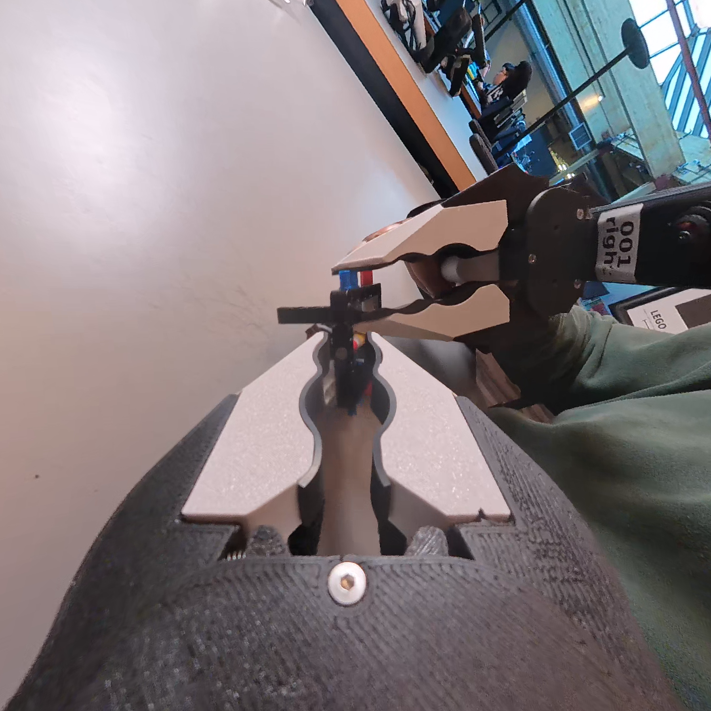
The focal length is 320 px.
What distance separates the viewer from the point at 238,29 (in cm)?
30.8

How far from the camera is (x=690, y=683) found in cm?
13.7

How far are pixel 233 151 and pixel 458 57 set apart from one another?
121.0 cm

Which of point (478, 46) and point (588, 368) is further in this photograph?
point (478, 46)

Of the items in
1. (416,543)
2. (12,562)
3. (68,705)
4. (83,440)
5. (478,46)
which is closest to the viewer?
(68,705)

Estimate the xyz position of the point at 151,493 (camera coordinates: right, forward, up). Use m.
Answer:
(-0.043, 0.065, -0.030)

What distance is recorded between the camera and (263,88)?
297 millimetres

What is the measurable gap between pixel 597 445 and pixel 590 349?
15.4 centimetres

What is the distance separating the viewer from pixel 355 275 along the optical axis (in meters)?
0.157

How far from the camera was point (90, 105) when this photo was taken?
159 millimetres

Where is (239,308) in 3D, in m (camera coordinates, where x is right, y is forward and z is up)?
(-0.063, 0.173, 0.024)

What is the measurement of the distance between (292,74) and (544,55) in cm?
615.7

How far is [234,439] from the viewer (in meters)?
0.079

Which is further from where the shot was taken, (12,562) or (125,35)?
(125,35)

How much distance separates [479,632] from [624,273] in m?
0.207

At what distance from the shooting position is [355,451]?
0.191 meters

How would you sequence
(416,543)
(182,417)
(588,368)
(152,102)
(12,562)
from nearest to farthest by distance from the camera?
(416,543)
(12,562)
(182,417)
(152,102)
(588,368)

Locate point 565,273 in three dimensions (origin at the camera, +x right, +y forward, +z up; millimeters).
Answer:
(127, 199, 48)

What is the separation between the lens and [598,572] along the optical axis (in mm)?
55

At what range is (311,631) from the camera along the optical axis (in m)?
0.043

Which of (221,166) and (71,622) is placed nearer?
(71,622)

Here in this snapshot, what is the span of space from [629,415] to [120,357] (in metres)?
0.334

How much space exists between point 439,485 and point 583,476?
225 millimetres
